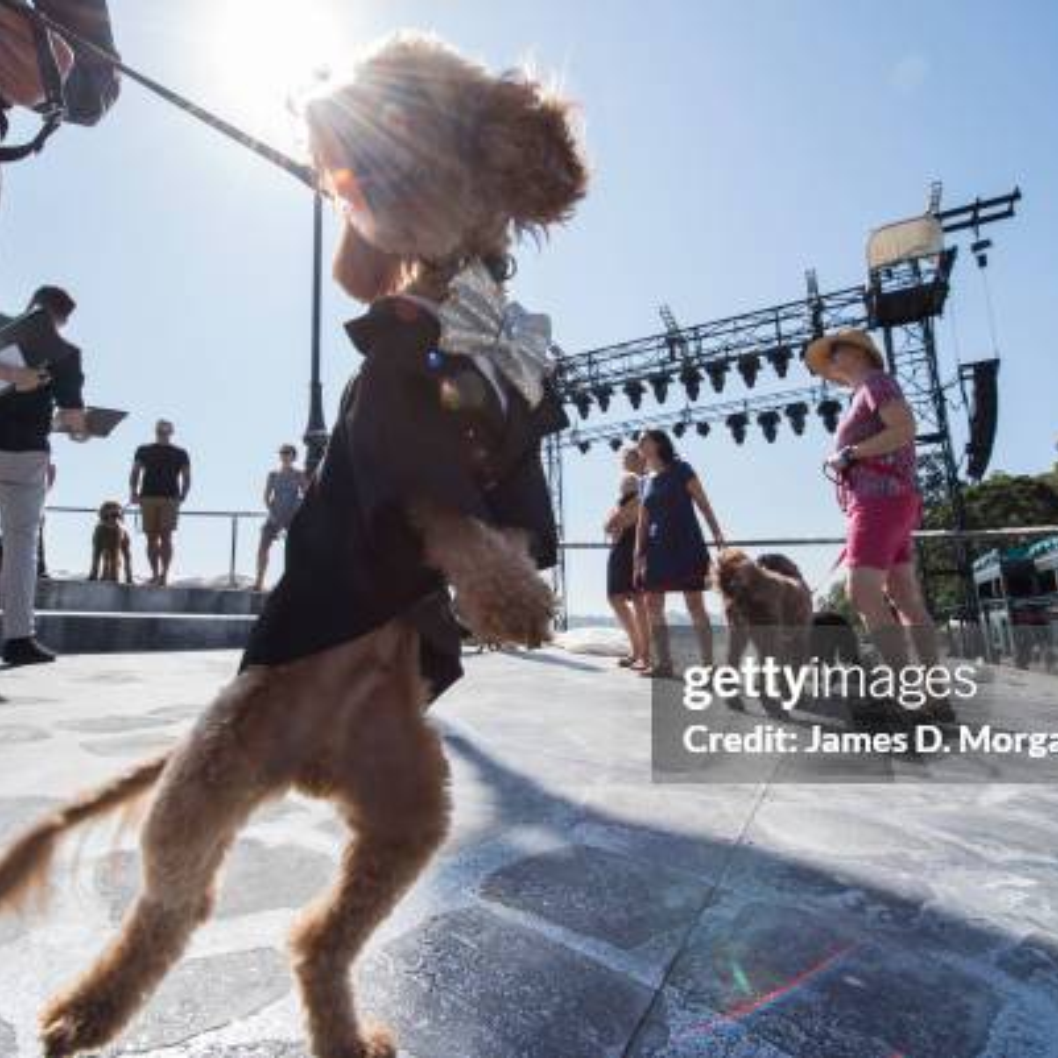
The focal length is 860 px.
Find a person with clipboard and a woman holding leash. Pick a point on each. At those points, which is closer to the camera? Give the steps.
Person with clipboard: pixel (6, 478), depth ≈ 423.8 cm
Woman holding leash: pixel (877, 497), depth ≈ 375.2 cm
Compare the depths: 375.2 < 423.8
Closer to the camera: woman holding leash
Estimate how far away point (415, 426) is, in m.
1.560
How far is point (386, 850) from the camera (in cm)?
161.5
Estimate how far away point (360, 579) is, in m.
1.568
